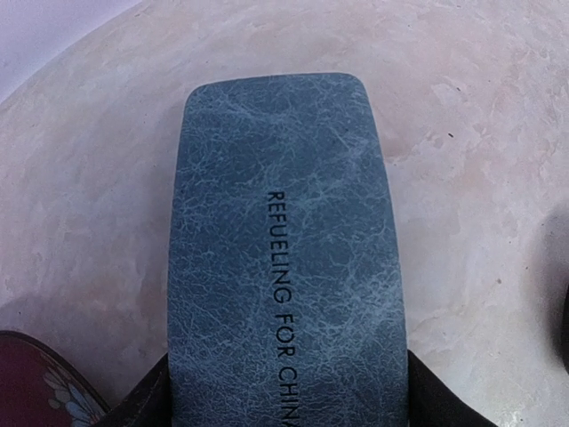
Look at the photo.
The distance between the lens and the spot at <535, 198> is 116 millimeters.
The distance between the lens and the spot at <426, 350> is 102 millimeters.
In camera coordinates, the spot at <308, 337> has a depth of 73 millimeters.
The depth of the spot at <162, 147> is 140 millimeters.
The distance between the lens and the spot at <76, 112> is 156 millimeters.
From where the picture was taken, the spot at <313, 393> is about 68 millimeters away.
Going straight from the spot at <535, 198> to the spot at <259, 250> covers 131 millimeters.
